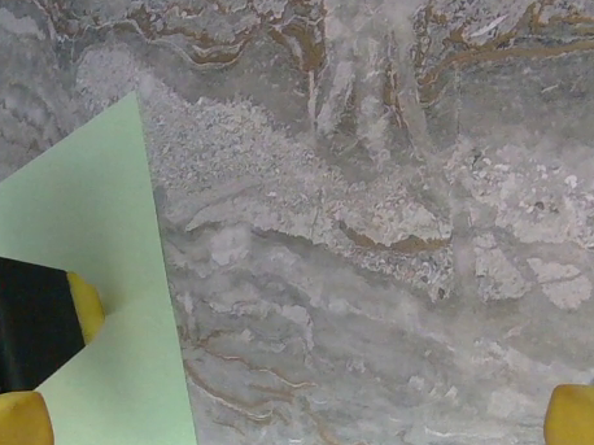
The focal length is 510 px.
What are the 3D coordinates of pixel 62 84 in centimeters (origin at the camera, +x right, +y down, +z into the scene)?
(-13.5, -7.9, 28.9)

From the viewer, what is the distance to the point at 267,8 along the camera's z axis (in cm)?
19.8

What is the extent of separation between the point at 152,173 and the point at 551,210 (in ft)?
0.572

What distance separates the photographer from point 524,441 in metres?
0.143

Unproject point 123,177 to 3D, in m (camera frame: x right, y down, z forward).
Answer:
(-0.088, -0.023, 0.255)

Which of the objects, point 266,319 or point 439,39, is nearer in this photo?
point 439,39

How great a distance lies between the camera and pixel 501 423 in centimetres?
14.7

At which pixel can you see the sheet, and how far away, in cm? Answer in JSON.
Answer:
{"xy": [117, 287], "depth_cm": 26.0}

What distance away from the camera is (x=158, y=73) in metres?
0.238

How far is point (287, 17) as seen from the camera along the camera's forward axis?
0.192 metres

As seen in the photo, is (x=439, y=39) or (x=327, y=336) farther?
(x=327, y=336)

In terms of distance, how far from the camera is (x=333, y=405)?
0.182m

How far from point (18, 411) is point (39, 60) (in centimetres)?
27.9

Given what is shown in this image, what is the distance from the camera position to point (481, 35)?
149 mm

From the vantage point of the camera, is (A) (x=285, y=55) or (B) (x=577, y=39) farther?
(A) (x=285, y=55)

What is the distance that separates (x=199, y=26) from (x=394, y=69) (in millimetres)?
100

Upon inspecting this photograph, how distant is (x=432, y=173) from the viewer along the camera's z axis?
6.26 inches

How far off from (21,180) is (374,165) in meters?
0.251
